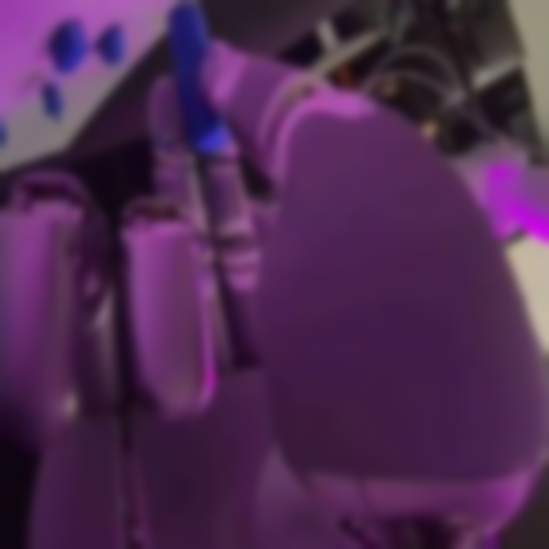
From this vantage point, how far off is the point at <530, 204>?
about 34.8 centimeters
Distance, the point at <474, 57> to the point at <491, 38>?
about 11.0 centimeters
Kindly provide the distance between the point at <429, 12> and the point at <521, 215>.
about 38.8 centimeters
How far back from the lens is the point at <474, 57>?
about 96.7 centimeters
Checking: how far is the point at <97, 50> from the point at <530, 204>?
about 54.7 centimeters
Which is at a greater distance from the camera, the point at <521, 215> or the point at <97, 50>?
the point at <521, 215>
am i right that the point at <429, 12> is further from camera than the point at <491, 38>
no
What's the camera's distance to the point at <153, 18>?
about 18.7 centimeters
